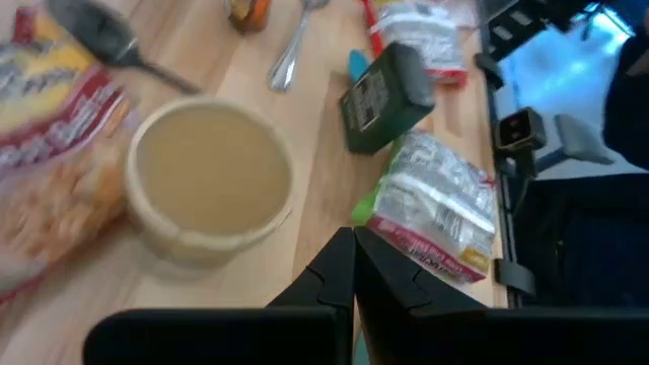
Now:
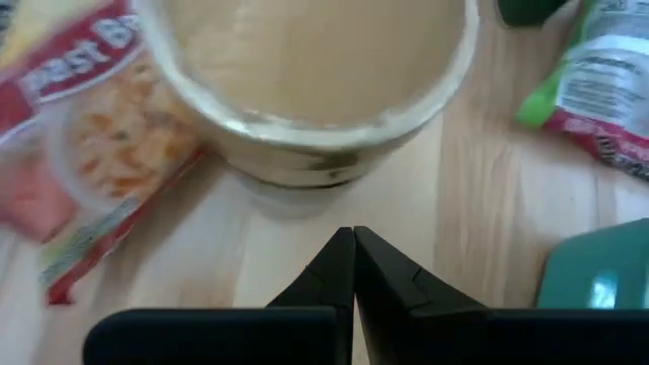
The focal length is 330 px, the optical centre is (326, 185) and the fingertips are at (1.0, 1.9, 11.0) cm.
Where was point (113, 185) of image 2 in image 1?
[29, 247]
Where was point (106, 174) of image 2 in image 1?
[27, 238]
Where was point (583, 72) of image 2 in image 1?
[388, 193]
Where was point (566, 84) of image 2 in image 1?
[379, 198]
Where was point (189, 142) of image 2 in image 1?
[103, 214]
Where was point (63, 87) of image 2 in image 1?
[11, 168]
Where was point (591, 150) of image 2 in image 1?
[395, 243]
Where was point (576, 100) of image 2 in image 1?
[385, 209]
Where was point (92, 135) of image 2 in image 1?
[25, 207]
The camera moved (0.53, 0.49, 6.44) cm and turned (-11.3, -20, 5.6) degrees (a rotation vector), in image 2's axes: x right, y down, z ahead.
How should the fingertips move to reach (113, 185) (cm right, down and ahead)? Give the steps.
Same point in image 1: (29, 247)
Lens distortion: small
Corrected for the turn = (29, 247) rotated by (11.3, 20, -5.6) degrees = (199, 193)
Parallax in x = 199 - 113 = 86 px
Pixels from centre = 199 - 326 = -127 px
Depth = (focal length * move right - pixels from centre * move ahead) / parallax = (330 * 0.53 - (-127) * 6.44) / 86 = (174.9 - (-817.88)) / 86 = 992.78 / 86 = 11.5 cm
Right of the camera = (x - centre x) * depth / focal length = (113 - 326) * 11.5 / 330 = -7.4 cm
Down from the camera = (y - centre y) * depth / focal length = (185 - 185) * 11.5 / 330 = 0.0 cm
Offset = (right, down, depth) - fingertips = (-7.4, 0.0, 11.5) - (1.0, 1.9, 11.0) = (-8.4, -1.9, 0.5) cm
Between the fingers? no
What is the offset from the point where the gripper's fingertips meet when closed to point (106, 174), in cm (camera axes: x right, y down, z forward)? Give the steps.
Same point in image 1: (27, 238)
Lens distortion: small
Corrected for the turn = (27, 238) rotated by (11.3, 20, -5.6) degrees = (196, 186)
Parallax in x = 196 - 106 = 90 px
Pixels from centre = 196 - 326 = -130 px
Depth = (focal length * move right - pixels from centre * move ahead) / parallax = (330 * 0.53 - (-130) * 6.44) / 90 = (174.9 - (-837.2)) / 90 = 1012.1 / 90 = 11.2 cm
Right of the camera = (x - centre x) * depth / focal length = (106 - 326) * 11.2 / 330 = -7.5 cm
Down from the camera = (y - centre y) * depth / focal length = (174 - 185) * 11.2 / 330 = -0.4 cm
Offset = (right, down, depth) - fingertips = (-7.5, -0.4, 11.2) - (1.0, 1.9, 11.0) = (-8.5, -2.3, 0.2) cm
Between the fingers? no
